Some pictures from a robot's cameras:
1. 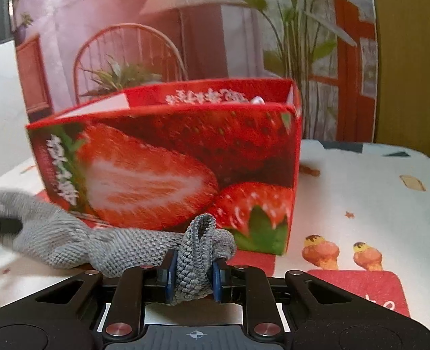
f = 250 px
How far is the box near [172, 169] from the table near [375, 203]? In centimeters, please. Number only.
25.7
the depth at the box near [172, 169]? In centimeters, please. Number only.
20.8
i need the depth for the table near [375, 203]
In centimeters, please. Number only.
27.9
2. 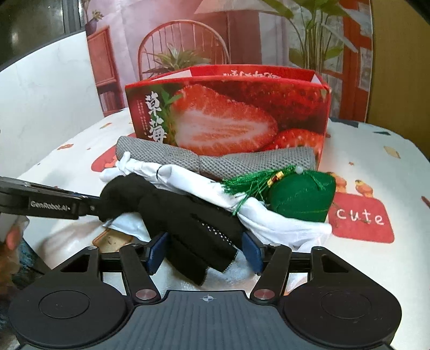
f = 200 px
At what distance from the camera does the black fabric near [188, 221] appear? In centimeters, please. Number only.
15.2
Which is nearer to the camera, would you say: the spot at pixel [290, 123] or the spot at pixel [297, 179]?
spot at pixel [297, 179]
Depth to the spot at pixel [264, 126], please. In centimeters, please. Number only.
23.8
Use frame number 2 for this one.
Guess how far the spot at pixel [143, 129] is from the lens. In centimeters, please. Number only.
33.2
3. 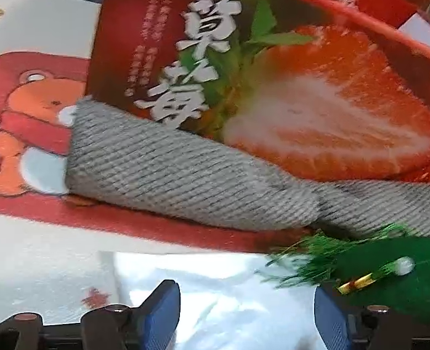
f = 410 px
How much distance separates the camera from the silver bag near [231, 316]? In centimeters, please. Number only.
18.2
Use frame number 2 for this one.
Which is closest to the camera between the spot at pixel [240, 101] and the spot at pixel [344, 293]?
spot at pixel [344, 293]
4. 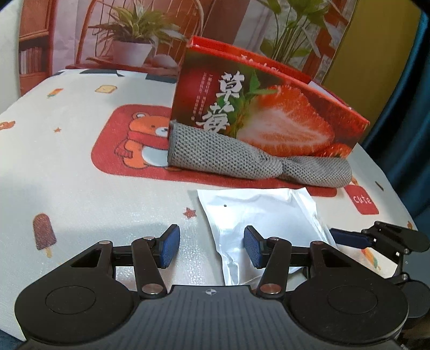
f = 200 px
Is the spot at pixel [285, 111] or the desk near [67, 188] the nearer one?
desk near [67, 188]
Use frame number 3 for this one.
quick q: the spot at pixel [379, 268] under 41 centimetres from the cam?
Yes
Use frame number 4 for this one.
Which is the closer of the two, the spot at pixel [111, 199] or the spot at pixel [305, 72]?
spot at pixel [111, 199]
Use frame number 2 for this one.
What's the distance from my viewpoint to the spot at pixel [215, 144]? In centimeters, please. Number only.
28.8
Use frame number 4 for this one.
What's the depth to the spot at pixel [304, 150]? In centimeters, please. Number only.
27.3
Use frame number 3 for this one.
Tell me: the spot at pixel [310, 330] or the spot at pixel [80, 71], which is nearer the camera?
spot at pixel [310, 330]
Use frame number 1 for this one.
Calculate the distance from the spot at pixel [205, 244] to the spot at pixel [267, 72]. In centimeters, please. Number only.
58.3
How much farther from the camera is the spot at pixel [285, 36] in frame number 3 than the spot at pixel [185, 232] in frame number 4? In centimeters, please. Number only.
3.9
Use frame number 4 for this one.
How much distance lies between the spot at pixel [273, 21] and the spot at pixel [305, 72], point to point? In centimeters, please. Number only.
23.0
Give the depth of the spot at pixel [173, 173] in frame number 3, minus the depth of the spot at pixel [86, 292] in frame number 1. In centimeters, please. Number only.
13.9
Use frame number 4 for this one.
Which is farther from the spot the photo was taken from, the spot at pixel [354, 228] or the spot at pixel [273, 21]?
spot at pixel [273, 21]
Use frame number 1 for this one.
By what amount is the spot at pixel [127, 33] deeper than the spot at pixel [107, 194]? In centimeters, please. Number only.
38.4
